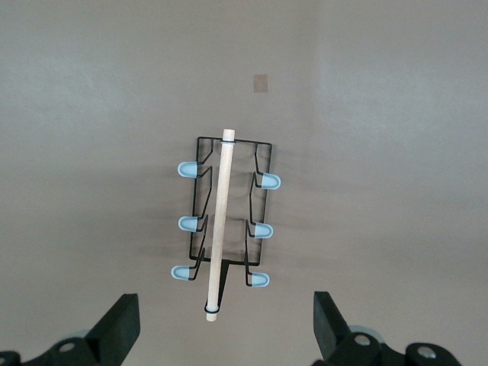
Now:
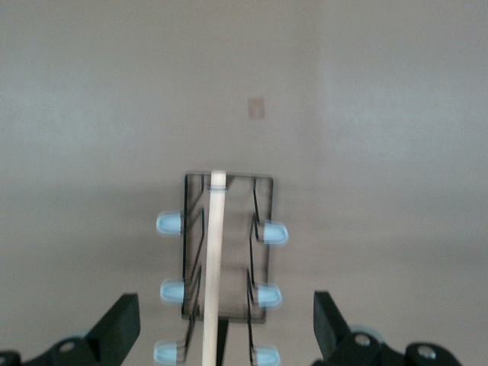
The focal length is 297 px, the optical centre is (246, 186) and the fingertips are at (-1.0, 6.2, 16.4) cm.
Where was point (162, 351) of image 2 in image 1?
[177, 269]
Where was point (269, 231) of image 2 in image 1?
[266, 179]
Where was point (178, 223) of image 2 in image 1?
[195, 168]
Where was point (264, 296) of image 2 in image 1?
[260, 230]
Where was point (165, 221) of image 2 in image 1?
[185, 167]
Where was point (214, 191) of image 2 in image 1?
[225, 142]
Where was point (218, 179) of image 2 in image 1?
[228, 136]
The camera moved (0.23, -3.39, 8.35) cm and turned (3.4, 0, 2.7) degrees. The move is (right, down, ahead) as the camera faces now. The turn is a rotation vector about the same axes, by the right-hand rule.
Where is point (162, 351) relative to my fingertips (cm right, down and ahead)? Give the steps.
Match in image 1: (177, 269)
Lens distortion: small
With the camera's turn undone = (177, 269) rotated by (-3.4, 0, -2.7) degrees = (180, 292)
Parallax in y = 292 - 351 = -59 px
Pixels from centre = 292 - 186 = 106 px
Depth = (focal length * move down - pixels from centre * move ahead) / parallax = (297 * (-3.39) - 106 * 8.35) / (-59) = (-1006.83 - 885.1) / (-59) = -1891.93 / (-59) = 32.1 cm
Right of the camera ~ -9.3 cm
Down from the camera ~ 18.0 cm
From the fingertips = (right, down, depth) - fingertips = (-9.3, 18.0, 32.1) - (-1.0, 6.2, 16.4) = (-8.3, 11.8, 15.7) cm
Is that point where the fingertips would close? no
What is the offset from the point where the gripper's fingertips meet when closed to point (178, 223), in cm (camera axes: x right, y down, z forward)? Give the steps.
Match in image 1: (195, 168)
Lens distortion: small
With the camera's turn undone = (195, 168) rotated by (-3.4, 0, -2.7) degrees = (195, 188)
Parallax in y = 188 - 223 = -35 px
Pixels from centre = 188 - 186 = 2 px
Depth = (focal length * move down - pixels from centre * move ahead) / parallax = (297 * (-3.39) - 2 * 8.35) / (-35) = (-1006.83 - 16.7) / (-35) = -1023.53 / (-35) = 29.2 cm
Right of the camera = (x - centre x) * depth / focal length = (178 - 246) * 29.2 / 297 = -6.7 cm
Down from the camera = (y - centre y) * depth / focal length = (223 - 186) * 29.2 / 297 = 3.6 cm
From the fingertips = (right, down, depth) - fingertips = (-6.7, 3.6, 29.2) - (-1.0, 6.2, 16.4) = (-5.7, -2.6, 12.8) cm
Is that point where the fingertips would close? no
